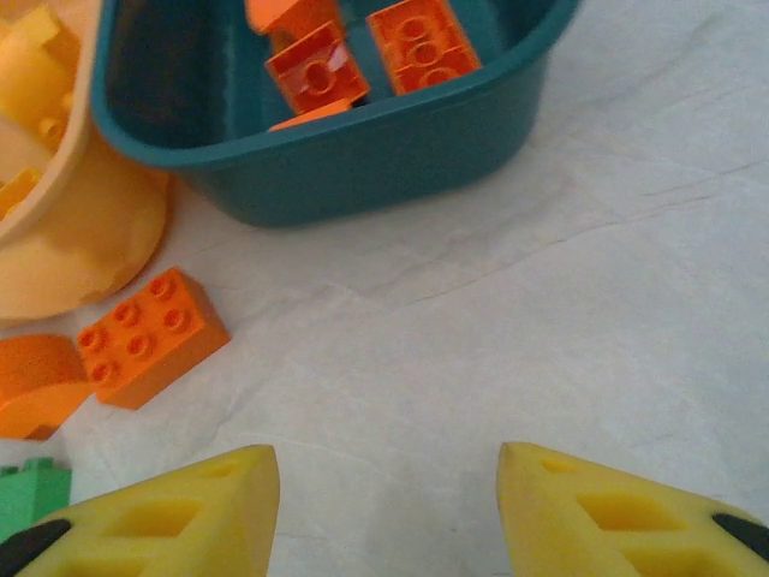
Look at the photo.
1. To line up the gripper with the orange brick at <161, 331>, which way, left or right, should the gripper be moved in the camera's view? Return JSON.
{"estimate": "left"}
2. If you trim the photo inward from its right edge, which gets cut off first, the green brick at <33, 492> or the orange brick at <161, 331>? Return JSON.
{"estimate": "the orange brick"}
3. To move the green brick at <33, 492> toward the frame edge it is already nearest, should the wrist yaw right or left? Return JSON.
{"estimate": "right"}
